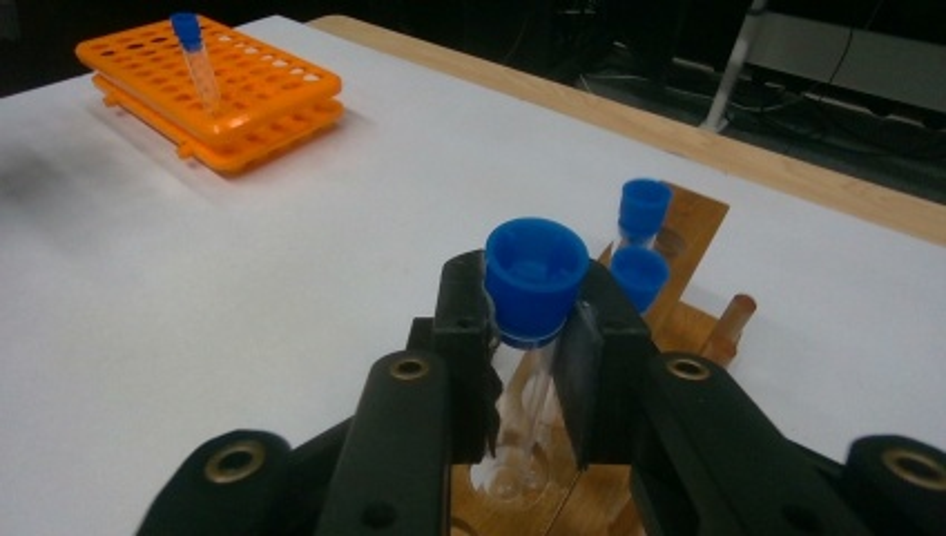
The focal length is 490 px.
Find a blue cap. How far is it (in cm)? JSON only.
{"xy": [536, 253], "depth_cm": 9.2}
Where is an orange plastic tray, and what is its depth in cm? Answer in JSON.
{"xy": [277, 106], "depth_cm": 37.2}
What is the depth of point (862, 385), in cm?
25.4
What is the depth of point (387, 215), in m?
0.352
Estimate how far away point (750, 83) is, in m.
1.906
